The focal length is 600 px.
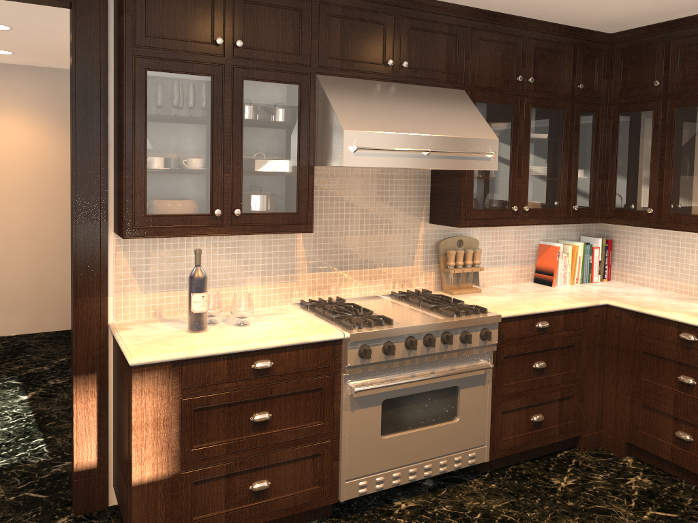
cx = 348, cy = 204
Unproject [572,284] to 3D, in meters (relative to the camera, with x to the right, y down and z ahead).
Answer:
(1.52, 0.54, 4.10)

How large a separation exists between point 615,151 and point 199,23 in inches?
109

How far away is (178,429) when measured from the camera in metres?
2.45

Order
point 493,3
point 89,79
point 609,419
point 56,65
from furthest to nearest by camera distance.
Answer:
point 56,65, point 609,419, point 493,3, point 89,79

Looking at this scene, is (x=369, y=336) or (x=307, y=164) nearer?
(x=369, y=336)

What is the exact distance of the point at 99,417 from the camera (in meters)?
2.87

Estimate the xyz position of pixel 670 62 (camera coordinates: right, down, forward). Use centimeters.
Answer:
(193, -85, 361)

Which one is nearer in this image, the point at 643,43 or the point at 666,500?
the point at 666,500

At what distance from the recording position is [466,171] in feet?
11.4

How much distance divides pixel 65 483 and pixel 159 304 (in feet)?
3.63

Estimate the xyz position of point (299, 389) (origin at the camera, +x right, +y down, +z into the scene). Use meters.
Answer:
(-0.22, 0.83, 2.70)

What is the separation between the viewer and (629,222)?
12.7ft

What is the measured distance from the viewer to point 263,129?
2.87 m

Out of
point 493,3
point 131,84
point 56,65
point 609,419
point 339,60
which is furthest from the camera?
point 56,65

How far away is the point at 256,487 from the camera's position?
2614 mm

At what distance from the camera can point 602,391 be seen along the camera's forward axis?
12.1 feet

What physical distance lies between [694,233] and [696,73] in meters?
1.01

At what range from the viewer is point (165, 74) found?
8.67 feet

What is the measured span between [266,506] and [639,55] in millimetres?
3362

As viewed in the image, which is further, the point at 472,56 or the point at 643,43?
the point at 643,43

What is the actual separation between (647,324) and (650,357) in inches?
7.3

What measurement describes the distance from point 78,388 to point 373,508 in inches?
60.2

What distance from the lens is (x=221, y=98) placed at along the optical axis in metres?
2.76
